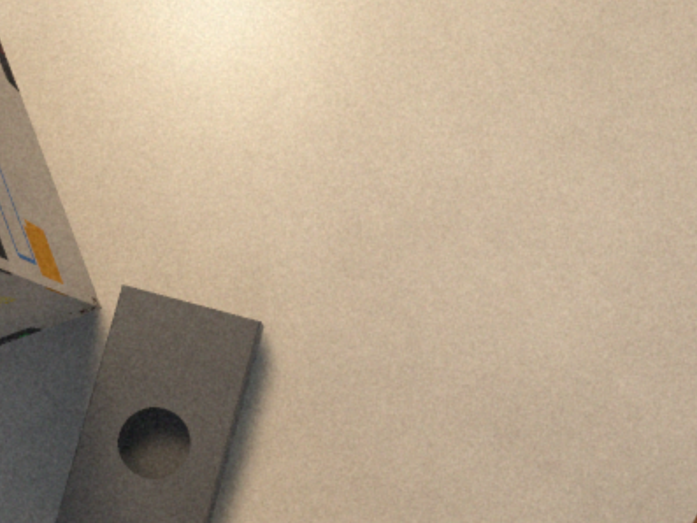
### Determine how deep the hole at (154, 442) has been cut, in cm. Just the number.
1.3

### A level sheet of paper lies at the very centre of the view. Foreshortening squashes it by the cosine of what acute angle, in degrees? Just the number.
8

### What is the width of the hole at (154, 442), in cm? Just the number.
1.6

